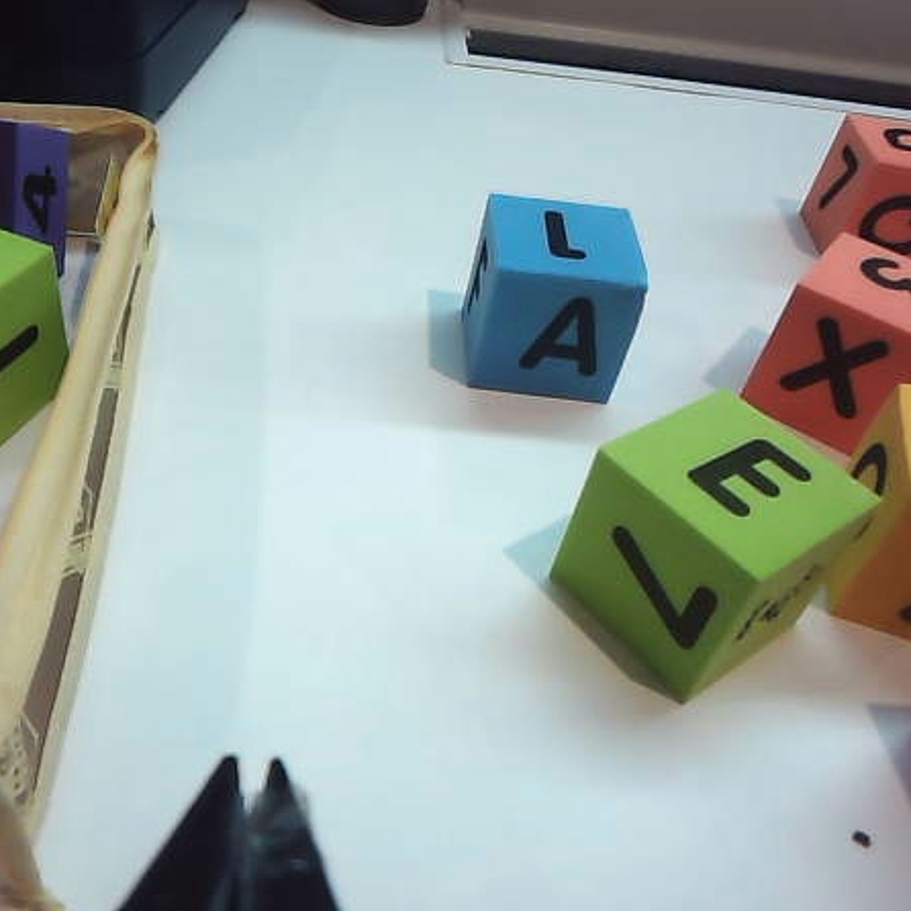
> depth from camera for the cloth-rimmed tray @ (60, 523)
0.200 metres.
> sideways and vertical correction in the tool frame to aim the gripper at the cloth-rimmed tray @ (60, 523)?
Left 0.052 metres and down 0.037 metres.
